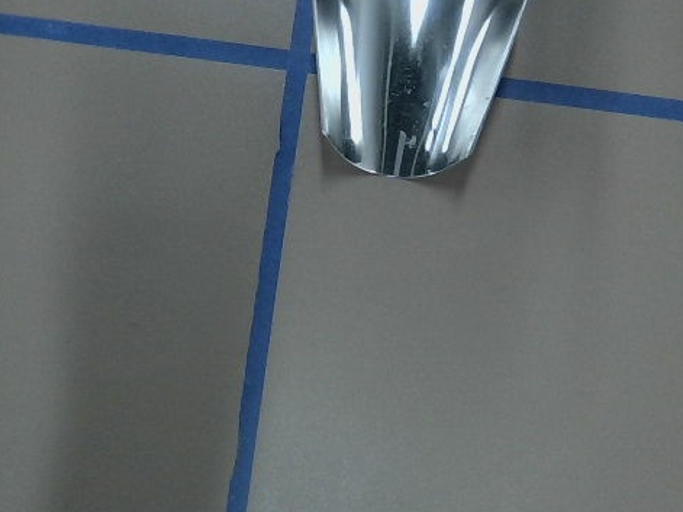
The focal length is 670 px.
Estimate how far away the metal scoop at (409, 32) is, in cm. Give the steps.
True size ~ 9.1 cm
Opposite edges: (316, 32), (515, 32)
Size in pixels = 515 - 316 = 199 px
Distance from the camera = focal length * true size / size in pixels = 670 * 9.1 / 199 = 30.6 cm
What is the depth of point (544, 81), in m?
0.325
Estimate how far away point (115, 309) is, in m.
0.329
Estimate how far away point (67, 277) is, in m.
0.330
